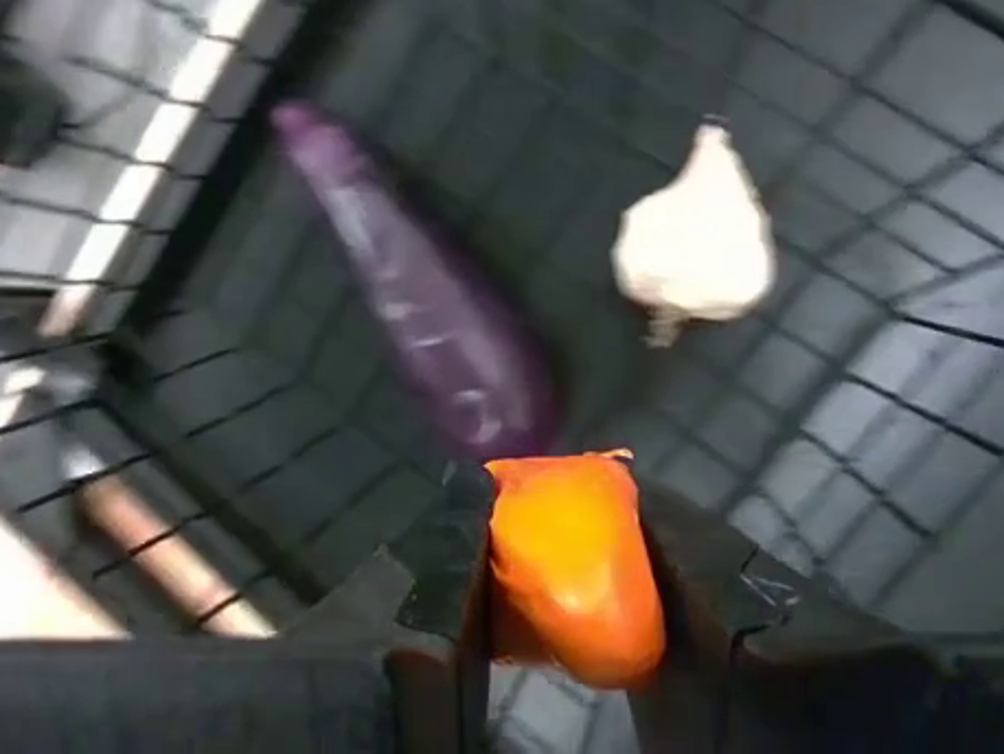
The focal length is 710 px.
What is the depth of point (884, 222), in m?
0.23
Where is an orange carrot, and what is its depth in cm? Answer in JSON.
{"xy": [571, 562], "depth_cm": 7.6}
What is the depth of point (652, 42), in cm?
24.7
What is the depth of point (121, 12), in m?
0.30
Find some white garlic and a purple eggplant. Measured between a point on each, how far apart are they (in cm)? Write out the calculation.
White garlic: pixel (693, 242), depth ≈ 21.1 cm
Purple eggplant: pixel (413, 294), depth ≈ 23.6 cm
Gap in the image plane ≈ 8.7 cm
Depth gap = 23.6 - 21.1 = 2.5 cm
Total distance = sqrt(gap in the image plane^2 + depth gap^2) = sqrt(8.7^2 + 2.5^2) = 9.1 cm
